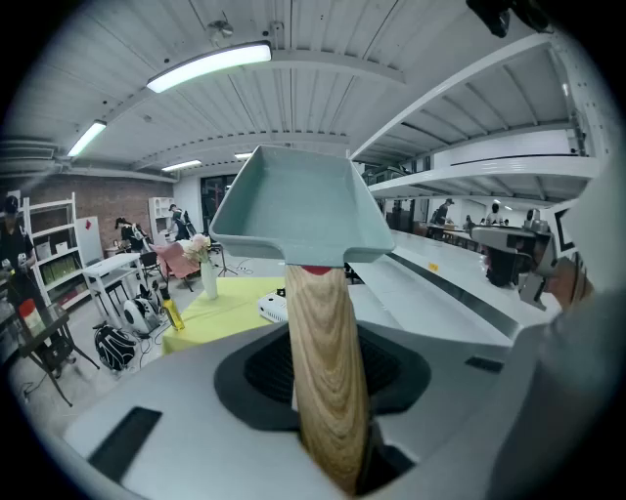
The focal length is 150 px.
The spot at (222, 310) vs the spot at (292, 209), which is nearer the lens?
the spot at (292, 209)
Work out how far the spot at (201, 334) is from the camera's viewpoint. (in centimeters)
around 45.1 cm
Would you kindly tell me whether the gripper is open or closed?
I can't tell from this view.
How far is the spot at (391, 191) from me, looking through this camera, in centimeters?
around 113.4 cm
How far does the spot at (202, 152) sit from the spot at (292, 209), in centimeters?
around 477.7 cm
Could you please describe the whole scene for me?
This is a fisheye view of a large indoor workspace with a white ribbed ceiling and long bright lights. A pale green scoop-like object and a piece with a wood-grain pattern are in front of the camera, with a table covered in yellow cloth behind them. Shelves, bags, chairs and several people can be seen further back in the room.
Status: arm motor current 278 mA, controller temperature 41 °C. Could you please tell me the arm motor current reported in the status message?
The reported arm motor current is 278 mA.
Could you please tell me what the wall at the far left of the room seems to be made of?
The wall seems to be made of reddish-brown brick.
